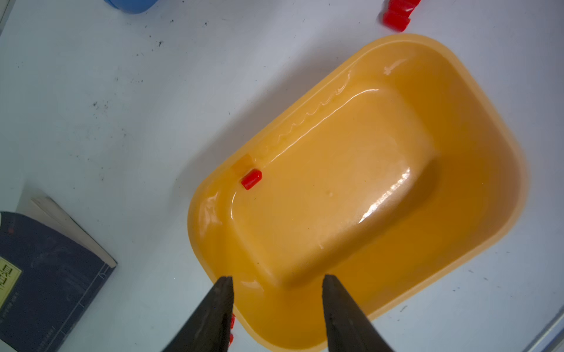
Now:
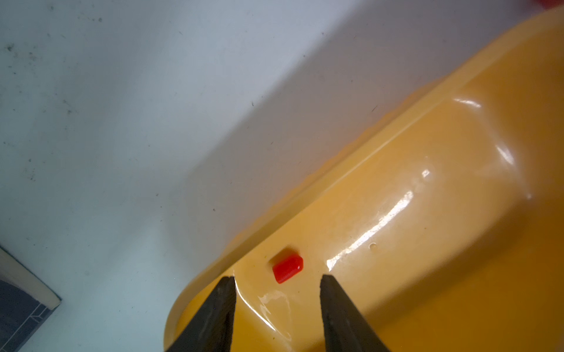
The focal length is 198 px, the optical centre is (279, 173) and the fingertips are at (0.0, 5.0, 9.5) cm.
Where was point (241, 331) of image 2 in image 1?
[234, 257]
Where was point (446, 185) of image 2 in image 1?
[376, 151]
